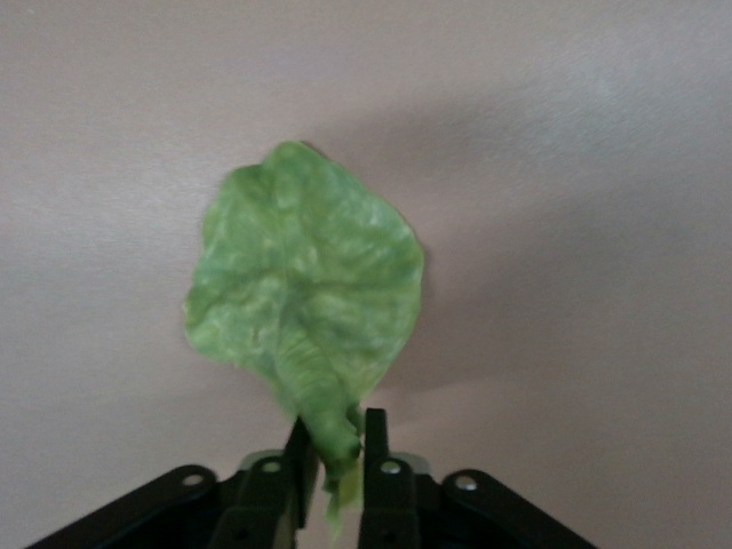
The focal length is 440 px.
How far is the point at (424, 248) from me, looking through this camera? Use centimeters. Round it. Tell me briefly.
The point at (424, 248) sits 19 cm from the camera.
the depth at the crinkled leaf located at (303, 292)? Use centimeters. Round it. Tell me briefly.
In this image, the depth of the crinkled leaf located at (303, 292) is roughly 16 cm.
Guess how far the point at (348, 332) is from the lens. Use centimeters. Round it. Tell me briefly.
The depth of the point at (348, 332) is 16 cm.
